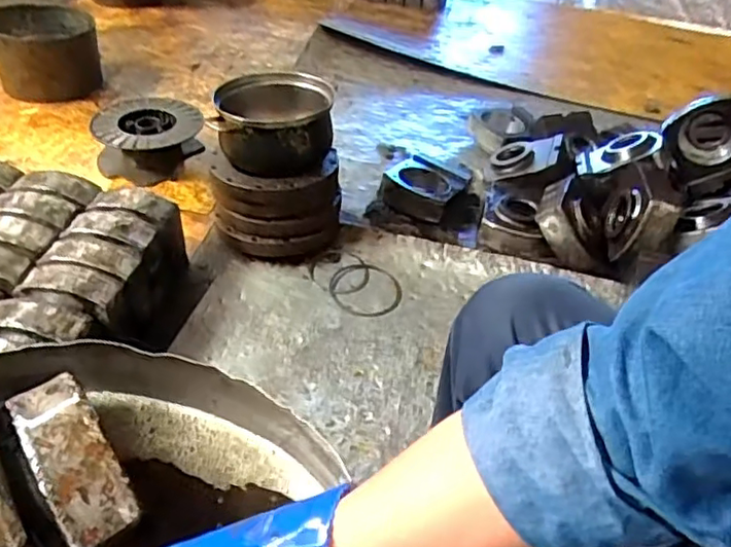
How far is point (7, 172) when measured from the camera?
1222mm

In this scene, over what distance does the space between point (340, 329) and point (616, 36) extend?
178.6cm

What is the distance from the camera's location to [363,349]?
3.808 ft

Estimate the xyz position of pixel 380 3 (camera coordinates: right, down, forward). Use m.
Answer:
(0.057, -1.049, 2.493)

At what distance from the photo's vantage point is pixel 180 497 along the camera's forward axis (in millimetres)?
578

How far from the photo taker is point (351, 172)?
1.614 metres

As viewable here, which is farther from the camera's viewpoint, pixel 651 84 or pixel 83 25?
pixel 651 84

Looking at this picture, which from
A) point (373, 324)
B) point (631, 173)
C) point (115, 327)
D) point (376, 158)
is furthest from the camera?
point (376, 158)

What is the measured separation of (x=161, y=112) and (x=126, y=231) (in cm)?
58.1

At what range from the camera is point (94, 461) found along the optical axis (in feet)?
1.700

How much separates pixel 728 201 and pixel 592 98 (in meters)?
1.032

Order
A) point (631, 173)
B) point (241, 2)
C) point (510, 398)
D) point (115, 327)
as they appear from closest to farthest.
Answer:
1. point (510, 398)
2. point (115, 327)
3. point (631, 173)
4. point (241, 2)

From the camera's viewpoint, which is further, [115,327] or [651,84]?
[651,84]

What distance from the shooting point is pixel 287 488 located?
1.935ft

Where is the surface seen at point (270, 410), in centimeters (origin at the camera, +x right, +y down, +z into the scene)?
(-8.7, 12.5, 58.7)

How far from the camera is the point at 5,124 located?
68.70 inches

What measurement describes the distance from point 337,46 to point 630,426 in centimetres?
192.8

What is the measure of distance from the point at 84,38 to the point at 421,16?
1.273 m

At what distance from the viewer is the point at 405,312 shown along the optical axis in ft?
4.098

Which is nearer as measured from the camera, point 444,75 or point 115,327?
point 115,327

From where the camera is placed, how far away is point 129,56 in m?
2.128

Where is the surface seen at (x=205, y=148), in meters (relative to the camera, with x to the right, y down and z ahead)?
(-0.398, -0.311, 1.592)

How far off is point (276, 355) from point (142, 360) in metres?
0.525
